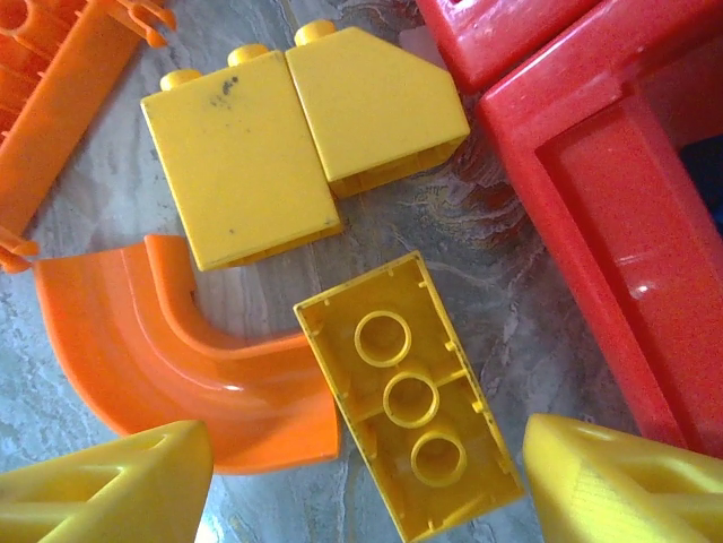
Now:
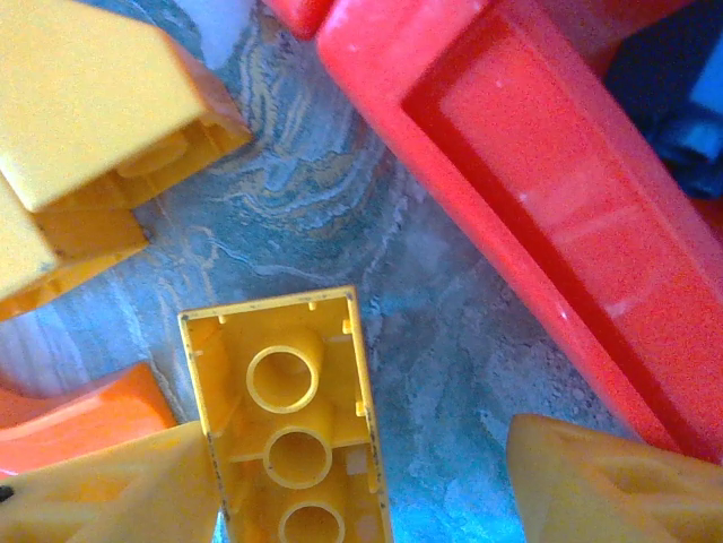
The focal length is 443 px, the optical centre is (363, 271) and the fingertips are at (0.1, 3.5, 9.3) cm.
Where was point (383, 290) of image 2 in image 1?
[523, 298]
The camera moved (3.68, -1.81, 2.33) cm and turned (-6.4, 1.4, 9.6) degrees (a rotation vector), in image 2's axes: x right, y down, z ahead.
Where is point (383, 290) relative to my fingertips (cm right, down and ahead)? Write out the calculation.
Match in image 1: (523, 298)
Lens distortion: small
With the camera's turn undone = (523, 298) rotated by (6.4, -1.4, -9.6) degrees = (509, 223)
Disparity in x = 509 - 383 = 126 px
Pixels from centre = 509 - 363 = 146 px
Depth = (focal length · move right - pixels from centre · move ahead) / disparity = (443 · 3.68 - 146 · 2.33) / 126 = (1630.24 - 340.18) / 126 = 1290.06 / 126 = 10.2 cm
Right of the camera = (x - centre x) · depth / focal length = (383 - 363) · 10.2 / 443 = 0.5 cm
Down from the camera = (y - centre y) · depth / focal length = (290 - 271) · 10.2 / 443 = 0.4 cm
Offset = (right, down, depth) - fingertips = (0.5, 0.4, 10.2) - (0.1, 3.5, 9.3) = (0.4, -3.1, 0.9) cm
Between the fingers? no
